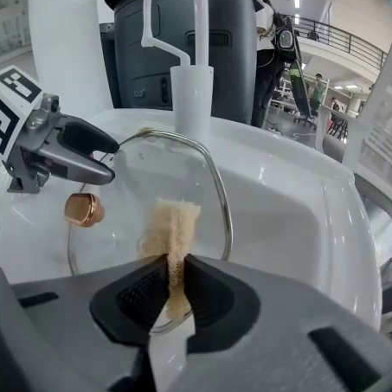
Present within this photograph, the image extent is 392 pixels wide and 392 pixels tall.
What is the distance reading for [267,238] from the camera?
0.144 m

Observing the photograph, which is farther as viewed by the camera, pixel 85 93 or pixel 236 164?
pixel 85 93

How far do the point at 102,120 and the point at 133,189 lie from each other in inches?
12.18

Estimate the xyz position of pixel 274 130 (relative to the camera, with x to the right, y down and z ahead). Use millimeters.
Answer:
(1373, -1096, 1943)

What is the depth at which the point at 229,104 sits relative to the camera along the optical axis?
35.9cm

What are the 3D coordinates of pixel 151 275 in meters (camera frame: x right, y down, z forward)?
(-0.028, 0.052, 0.073)

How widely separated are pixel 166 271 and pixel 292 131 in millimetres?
3036

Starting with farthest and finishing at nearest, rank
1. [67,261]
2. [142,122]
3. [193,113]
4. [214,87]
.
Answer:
[214,87] → [142,122] → [67,261] → [193,113]

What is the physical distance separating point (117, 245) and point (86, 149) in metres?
0.197

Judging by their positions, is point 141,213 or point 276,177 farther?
point 141,213

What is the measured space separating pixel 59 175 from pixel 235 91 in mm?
470

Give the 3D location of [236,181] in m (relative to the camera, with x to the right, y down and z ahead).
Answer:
(0.049, -0.016, 0.156)

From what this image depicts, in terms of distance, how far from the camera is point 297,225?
0.428 ft

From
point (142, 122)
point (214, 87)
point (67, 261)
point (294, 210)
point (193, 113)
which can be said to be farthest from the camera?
point (214, 87)

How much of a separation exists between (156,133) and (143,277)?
0.691 feet

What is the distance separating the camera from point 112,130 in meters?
0.272

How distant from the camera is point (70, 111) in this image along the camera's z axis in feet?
0.920

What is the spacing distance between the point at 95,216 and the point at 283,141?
0.897 feet

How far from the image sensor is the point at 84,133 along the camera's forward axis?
0.488ft

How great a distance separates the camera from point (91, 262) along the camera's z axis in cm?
19.5

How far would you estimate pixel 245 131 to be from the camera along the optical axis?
197mm

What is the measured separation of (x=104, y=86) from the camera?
337 millimetres

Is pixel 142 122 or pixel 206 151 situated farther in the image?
pixel 142 122
